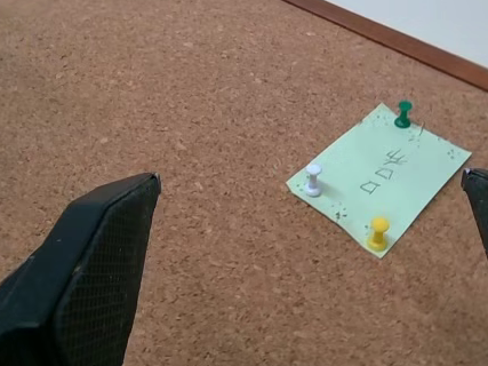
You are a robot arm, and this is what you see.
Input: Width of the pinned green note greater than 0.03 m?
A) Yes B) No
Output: A
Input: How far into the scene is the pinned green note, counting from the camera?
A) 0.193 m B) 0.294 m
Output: A
